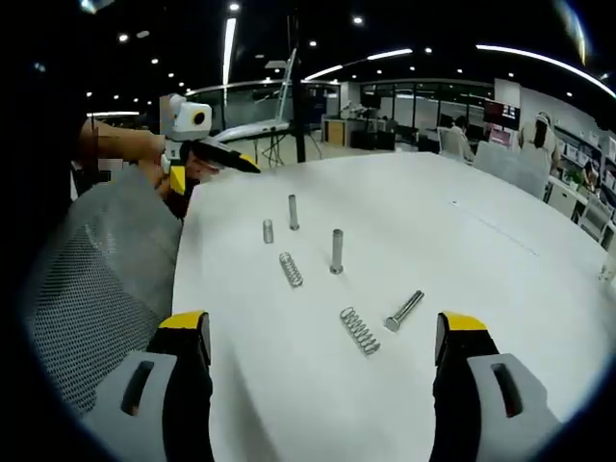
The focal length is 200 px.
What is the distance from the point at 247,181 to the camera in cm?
57.3

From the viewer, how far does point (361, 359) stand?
14.9 cm

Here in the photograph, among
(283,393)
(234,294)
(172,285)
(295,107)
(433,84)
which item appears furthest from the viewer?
(433,84)

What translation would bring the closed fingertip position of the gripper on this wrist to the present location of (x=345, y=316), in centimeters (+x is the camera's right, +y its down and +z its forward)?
(2.4, 2.9, 6.6)

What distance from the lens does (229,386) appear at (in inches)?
4.82

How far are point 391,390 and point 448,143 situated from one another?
9.409 ft

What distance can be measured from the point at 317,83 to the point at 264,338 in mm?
6506

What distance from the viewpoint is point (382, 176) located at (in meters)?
0.578

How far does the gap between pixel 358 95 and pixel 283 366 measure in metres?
6.716

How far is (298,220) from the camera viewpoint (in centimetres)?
36.2

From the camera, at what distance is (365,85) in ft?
16.643

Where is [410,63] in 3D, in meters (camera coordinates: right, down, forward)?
(2.557, -4.486, 3.766)

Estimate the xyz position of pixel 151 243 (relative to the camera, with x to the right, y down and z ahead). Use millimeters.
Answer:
(-262, 26, 244)

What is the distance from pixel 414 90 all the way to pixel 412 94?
0.470 ft

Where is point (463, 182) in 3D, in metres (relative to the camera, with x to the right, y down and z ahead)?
(0.515, -0.157, 0.570)

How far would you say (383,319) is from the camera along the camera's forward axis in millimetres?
185

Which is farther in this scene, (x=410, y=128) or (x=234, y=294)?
(x=410, y=128)

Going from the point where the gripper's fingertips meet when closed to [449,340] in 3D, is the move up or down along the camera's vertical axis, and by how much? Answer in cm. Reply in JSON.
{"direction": "up", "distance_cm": 1.7}

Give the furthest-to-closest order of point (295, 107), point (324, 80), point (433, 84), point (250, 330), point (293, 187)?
point (324, 80), point (433, 84), point (295, 107), point (293, 187), point (250, 330)

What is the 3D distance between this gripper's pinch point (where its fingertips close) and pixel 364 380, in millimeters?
75

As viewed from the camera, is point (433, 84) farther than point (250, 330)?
Yes

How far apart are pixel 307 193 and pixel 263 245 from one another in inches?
8.16

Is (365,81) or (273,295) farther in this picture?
(365,81)

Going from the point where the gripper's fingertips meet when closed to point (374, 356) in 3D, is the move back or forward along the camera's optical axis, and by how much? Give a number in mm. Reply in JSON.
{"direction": "forward", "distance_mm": 25}

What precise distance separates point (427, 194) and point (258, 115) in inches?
223.62

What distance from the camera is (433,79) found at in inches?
150.88

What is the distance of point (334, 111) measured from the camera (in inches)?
213.44
